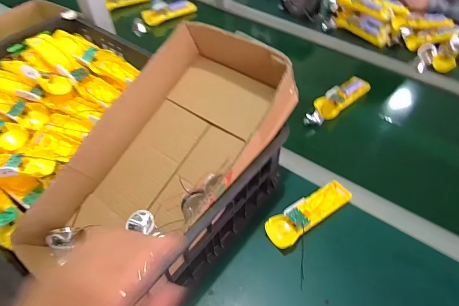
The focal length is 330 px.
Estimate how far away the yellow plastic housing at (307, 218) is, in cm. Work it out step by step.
Opposite edges: (271, 242), (343, 185)
Physical size ~ 15.5 cm
Size in the image = sqrt((343 - 271)**2 + (242 - 185)**2) = 92 px
Depth = focal length * physical size / size in the image = 330 * 15.5 / 92 = 55.6 cm
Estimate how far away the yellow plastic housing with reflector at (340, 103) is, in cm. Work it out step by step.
Opposite edges: (304, 124), (366, 81)
Physical size ~ 16.9 cm
Size in the image = sqrt((366 - 304)**2 + (124 - 81)**2) = 75 px
Depth = focal length * physical size / size in the image = 330 * 16.9 / 75 = 74.4 cm
